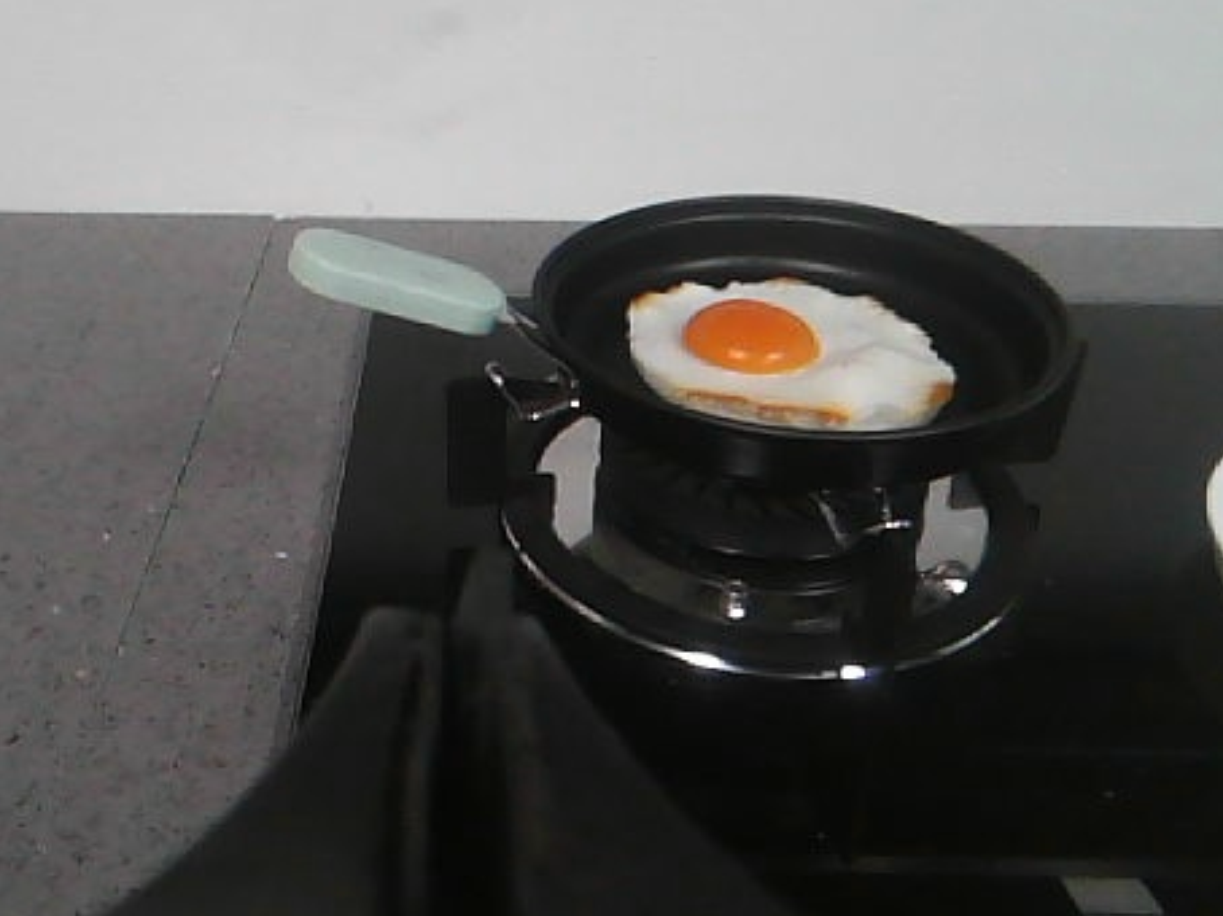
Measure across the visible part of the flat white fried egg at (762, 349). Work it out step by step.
Actual size ≈ 9.8 cm
Opposite edges: (631, 339), (948, 364)
Apparent size = √((948 - 631)² + (364 - 339)²) = 318 px
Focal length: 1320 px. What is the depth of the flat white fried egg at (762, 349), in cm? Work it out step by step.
Depth = focal length × actual size / apparent size = 1320 × 9.8 / 318 = 40.7 cm
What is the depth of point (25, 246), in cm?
67.6
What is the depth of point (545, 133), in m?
0.683
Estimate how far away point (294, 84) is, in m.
0.672
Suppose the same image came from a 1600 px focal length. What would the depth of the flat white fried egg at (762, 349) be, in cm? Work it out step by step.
Depth = focal length × actual size / apparent size = 1600 × 9.8 / 318 = 49.3 cm
